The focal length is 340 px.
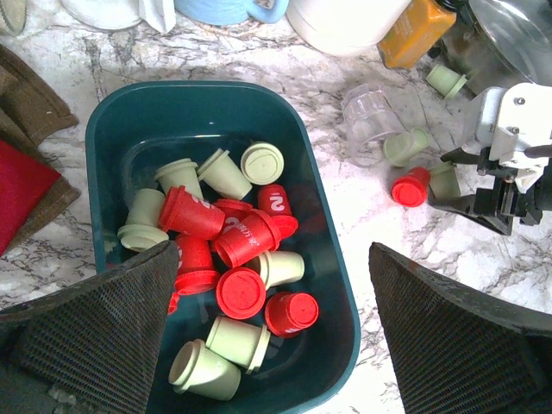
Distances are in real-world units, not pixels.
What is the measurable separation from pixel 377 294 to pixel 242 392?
15.8 cm

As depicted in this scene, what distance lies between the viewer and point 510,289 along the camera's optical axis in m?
0.385

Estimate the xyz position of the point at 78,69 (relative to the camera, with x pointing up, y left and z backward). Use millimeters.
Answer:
(126, 178, -302)

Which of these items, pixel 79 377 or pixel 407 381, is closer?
pixel 79 377

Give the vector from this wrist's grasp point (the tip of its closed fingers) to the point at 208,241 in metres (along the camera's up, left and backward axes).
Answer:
(-0.009, 0.047, -0.119)

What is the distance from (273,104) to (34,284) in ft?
0.746

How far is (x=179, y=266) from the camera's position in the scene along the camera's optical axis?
9.77 inches

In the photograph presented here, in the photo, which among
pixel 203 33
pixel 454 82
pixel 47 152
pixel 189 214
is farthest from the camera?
pixel 454 82

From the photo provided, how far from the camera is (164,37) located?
343mm

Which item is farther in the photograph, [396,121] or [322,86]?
[322,86]

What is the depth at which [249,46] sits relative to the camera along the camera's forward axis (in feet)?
1.230

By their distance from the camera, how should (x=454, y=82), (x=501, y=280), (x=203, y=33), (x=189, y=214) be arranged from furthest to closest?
(x=454, y=82)
(x=501, y=280)
(x=203, y=33)
(x=189, y=214)

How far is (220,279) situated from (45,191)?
0.148 metres

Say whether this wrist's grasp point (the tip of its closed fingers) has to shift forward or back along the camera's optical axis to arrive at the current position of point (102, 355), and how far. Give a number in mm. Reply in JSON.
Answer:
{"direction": "back", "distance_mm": 60}

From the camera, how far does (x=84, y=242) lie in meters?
0.259

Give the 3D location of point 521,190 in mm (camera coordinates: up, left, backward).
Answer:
(14, -192, -261)

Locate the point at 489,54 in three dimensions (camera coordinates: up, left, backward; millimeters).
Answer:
(188, -261, -408)

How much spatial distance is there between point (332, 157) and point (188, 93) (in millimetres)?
167

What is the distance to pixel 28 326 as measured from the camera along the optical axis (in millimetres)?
64

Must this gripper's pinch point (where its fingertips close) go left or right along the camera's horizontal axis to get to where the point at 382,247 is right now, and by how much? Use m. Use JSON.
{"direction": "right", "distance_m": 0.048}

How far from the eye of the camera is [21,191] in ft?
0.778

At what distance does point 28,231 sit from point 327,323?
9.29 inches

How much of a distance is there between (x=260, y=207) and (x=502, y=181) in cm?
19.8

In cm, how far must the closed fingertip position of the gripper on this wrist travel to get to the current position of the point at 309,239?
13.8

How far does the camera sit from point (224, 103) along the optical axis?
0.934ft

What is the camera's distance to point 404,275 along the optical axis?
107mm

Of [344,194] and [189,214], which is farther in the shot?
[344,194]
